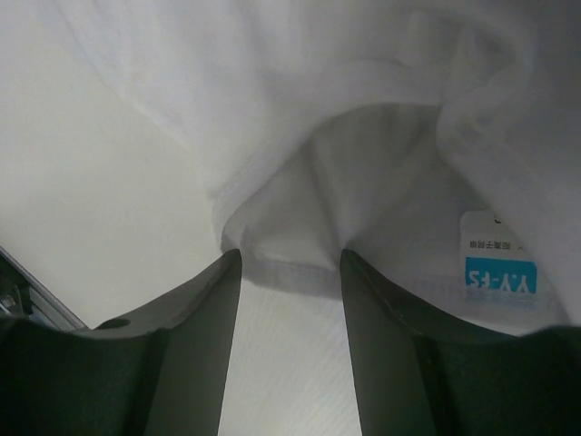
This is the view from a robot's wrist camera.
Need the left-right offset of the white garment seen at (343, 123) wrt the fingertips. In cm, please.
2.2 cm right to line up with the white garment seen at (343, 123).
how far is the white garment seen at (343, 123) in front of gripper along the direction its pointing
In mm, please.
Roughly 38 mm ahead of the tips.
